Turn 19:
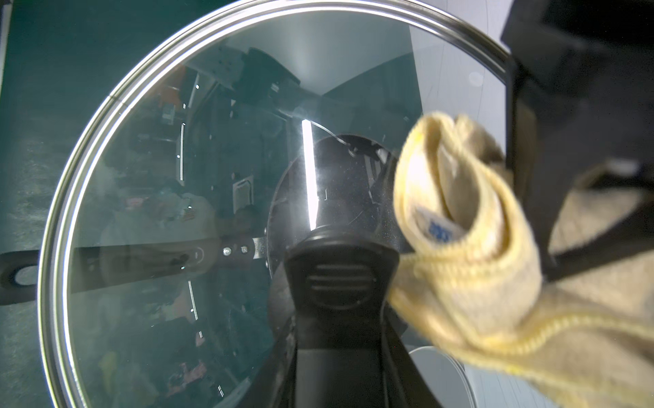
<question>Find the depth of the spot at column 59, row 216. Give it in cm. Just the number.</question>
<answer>11.5</answer>
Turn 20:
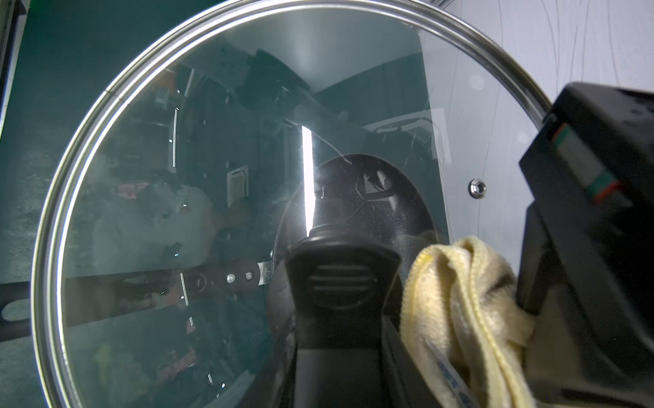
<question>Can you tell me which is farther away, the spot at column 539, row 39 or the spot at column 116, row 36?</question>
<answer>spot at column 539, row 39</answer>
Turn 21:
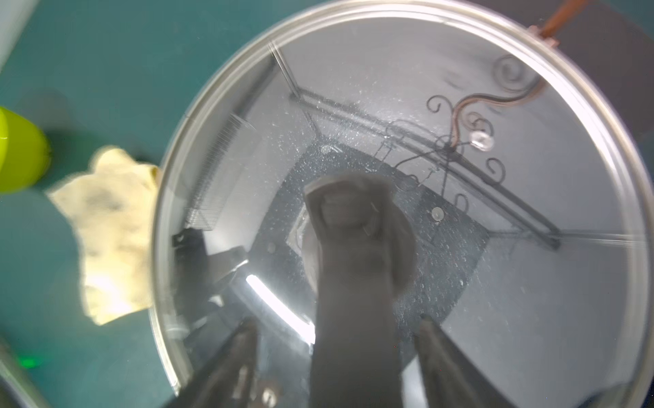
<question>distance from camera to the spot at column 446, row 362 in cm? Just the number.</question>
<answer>7.6</answer>
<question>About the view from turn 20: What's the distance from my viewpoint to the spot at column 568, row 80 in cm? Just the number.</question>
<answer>44.4</answer>
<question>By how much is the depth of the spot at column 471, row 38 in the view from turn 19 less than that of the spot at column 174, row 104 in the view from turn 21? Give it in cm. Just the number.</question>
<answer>18.5</answer>
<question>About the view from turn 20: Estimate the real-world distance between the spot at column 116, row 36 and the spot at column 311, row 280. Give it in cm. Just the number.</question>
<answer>41.8</answer>
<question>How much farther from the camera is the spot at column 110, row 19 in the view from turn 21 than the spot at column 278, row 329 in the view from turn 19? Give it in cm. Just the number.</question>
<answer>24.6</answer>
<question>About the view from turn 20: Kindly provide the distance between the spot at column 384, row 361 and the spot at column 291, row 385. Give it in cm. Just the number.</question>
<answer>3.2</answer>
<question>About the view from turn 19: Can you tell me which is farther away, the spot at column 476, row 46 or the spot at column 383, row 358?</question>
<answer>spot at column 476, row 46</answer>
